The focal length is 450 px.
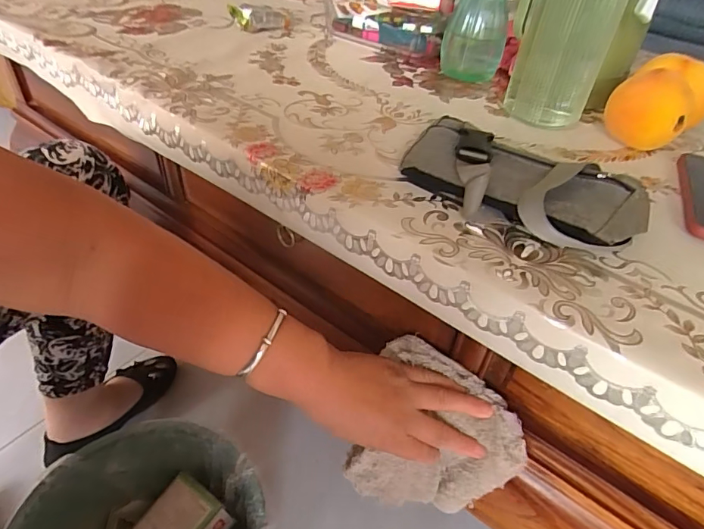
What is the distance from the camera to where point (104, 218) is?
11.90 inches

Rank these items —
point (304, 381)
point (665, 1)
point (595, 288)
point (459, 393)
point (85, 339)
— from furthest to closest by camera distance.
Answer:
1. point (665, 1)
2. point (85, 339)
3. point (459, 393)
4. point (304, 381)
5. point (595, 288)

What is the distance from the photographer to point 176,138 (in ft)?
1.56

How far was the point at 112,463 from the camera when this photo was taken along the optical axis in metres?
0.48

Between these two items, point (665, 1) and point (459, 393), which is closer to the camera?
point (459, 393)

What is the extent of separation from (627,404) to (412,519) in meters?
0.47

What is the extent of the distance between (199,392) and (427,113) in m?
0.59

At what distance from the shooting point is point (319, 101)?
52.7cm

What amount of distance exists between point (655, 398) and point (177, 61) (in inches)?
24.10

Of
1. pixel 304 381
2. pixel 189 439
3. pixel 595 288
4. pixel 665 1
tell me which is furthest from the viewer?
pixel 665 1

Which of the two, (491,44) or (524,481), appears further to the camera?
(491,44)

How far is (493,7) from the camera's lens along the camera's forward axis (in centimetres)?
60.1

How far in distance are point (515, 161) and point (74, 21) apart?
67.5cm

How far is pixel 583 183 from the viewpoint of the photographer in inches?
14.80

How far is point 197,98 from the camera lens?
1.634 ft

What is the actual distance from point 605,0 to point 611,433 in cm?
42.4

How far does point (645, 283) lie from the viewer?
1.081ft

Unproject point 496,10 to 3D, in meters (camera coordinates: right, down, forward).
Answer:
(0.194, -0.339, 0.608)

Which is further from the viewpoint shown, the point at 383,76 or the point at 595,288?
the point at 383,76

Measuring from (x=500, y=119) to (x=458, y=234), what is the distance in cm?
24.7

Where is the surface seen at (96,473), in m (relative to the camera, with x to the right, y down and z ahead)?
(-0.265, 0.216, 0.471)

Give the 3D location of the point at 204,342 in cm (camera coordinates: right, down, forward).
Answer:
(-11.0, 5.9, 34.0)

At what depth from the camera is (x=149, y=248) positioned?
31.9 cm
